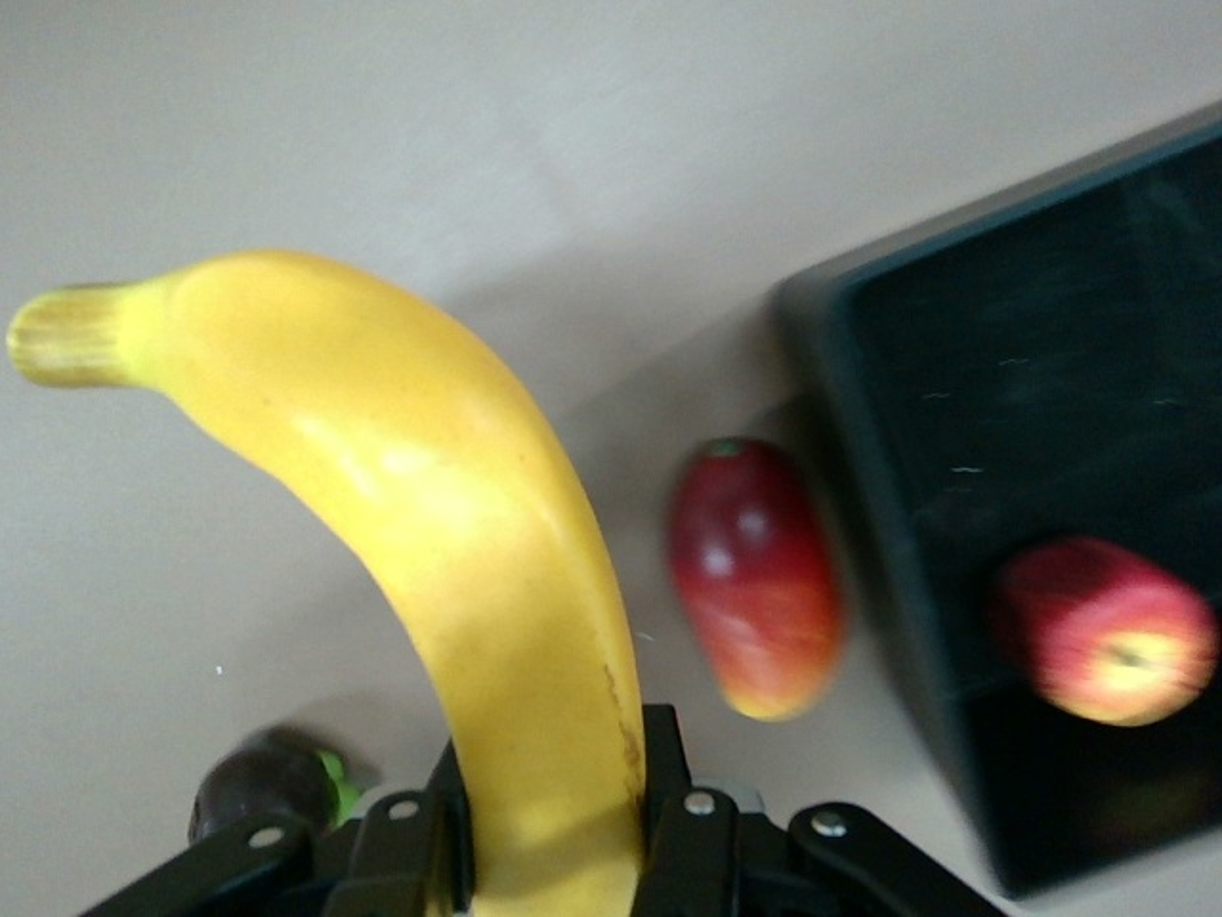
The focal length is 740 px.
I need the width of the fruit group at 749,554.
58 millimeters
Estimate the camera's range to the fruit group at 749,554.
268 millimeters
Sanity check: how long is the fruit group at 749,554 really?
113 millimeters
